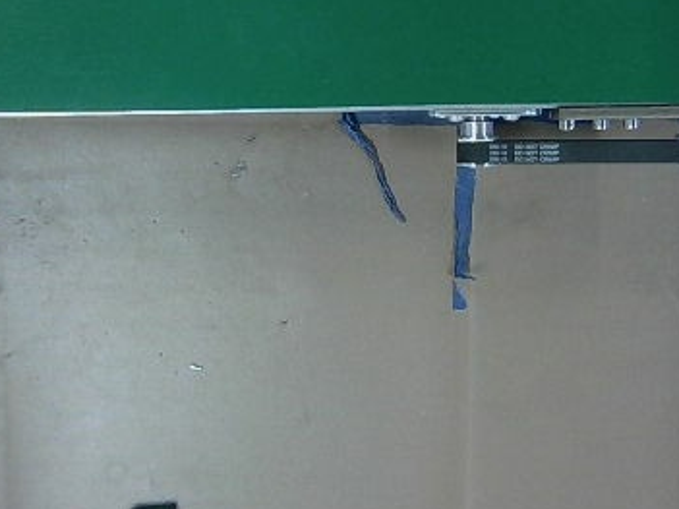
Q: How far back from the spot at [594, 151] is the spot at [484, 297] along the optical axis?
A: 3.0 inches.
Q: depth of the spot at [204, 430]
A: 19.3 inches.
Q: The spot at [126, 500]: less than 10 inches from camera? Write 1 for yes and 0 for no.
A: 0
Q: I want to know how far the spot at [476, 331] is from the camera.
A: 18.6 inches.
Q: What is the distance between the camera and the spot at [204, 339]?
A: 19.0 inches.
Q: How far is the spot at [29, 355] from where the picture was taken?
A: 19.3 inches.
Q: Measure how far the spot at [484, 297] and the spot at [204, 430] are from each other.
A: 6.5 inches.
